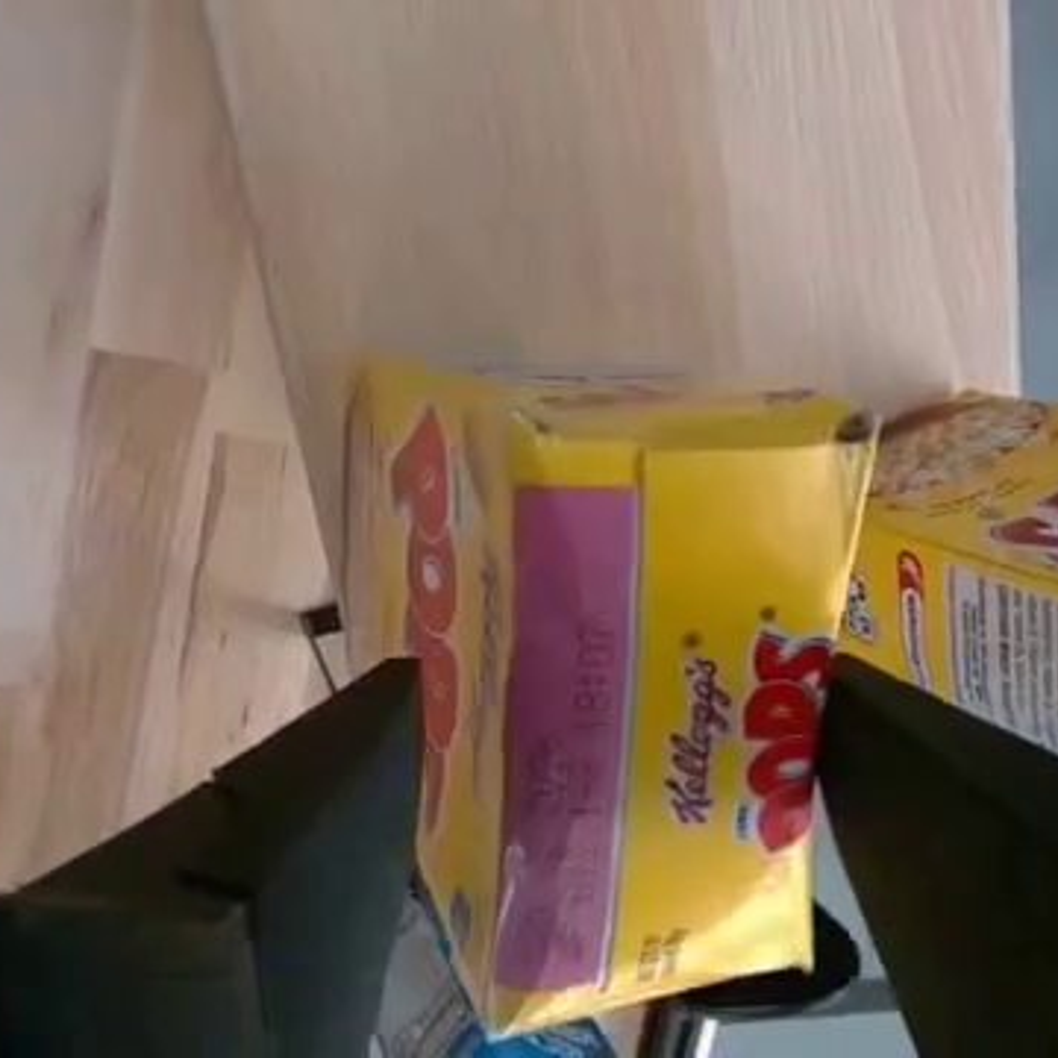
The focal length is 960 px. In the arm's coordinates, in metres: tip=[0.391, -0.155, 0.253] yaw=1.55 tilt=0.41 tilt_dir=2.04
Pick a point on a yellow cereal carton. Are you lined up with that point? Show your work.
Yellow cereal carton: pixel (601, 527)
Where the gripper would land: (631, 694)
Error right in the image: about -0.008 m
Error up in the image: about 0.021 m
Image right, in the arm's axes = (cos(yaw), sin(yaw)) = (cos(1.55), sin(1.55)) = (0.021, 1.000)
Image up, in the arm's axes = (-sin(yaw), cos(yaw)) = (-1.000, 0.021)
Move = error right * image right + error up * image up = -0.008 * (0.021, 1.000) + 0.021 * (-1.000, 0.021) = (-0.021, -0.008) m
Target = tip + move = (0.391, -0.155) + (-0.021, -0.008) = (0.370, -0.163) m
Distance to move = sqrt((-0.021)^2 + (-0.008)^2) = 0.022 m
Lined up (within 0.02 m)? 0.022 >= 0.02, so no
